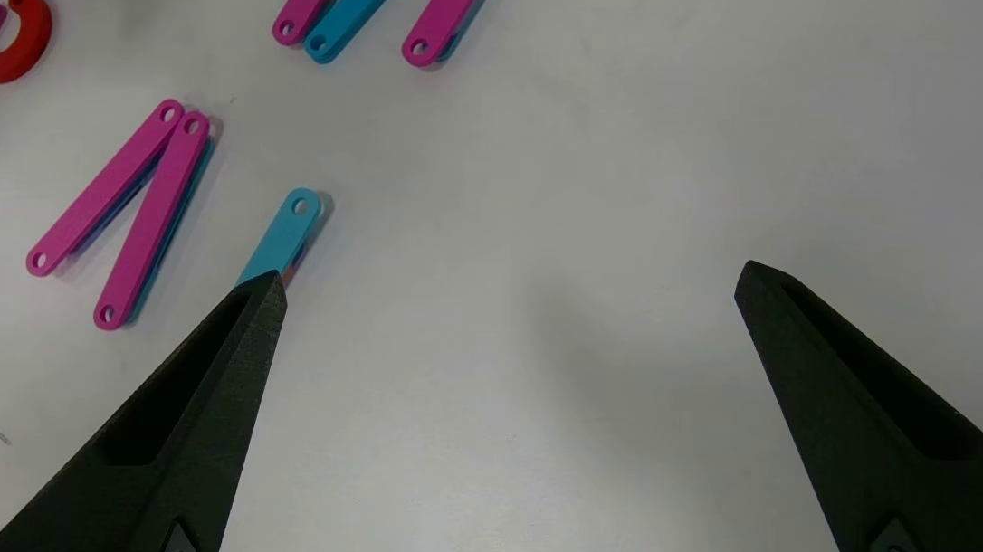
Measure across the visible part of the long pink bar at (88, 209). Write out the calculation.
Physical size ≈ 13.0 cm
Edges: (32, 273), (181, 105)
Size in pixels = √((181 − 32)² + (273 − 105)²) = 225 px
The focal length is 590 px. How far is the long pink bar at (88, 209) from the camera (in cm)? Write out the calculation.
Depth = focal length × physical size ÷ size in pixels = 590 × 13.0 ÷ 225 = 34.1 cm
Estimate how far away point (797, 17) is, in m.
0.263
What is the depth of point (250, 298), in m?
0.113
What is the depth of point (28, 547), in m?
0.066
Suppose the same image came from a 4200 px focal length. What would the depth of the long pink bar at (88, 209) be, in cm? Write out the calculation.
Depth = focal length × physical size ÷ size in pixels = 4200 × 13.0 ÷ 225 = 242.7 cm
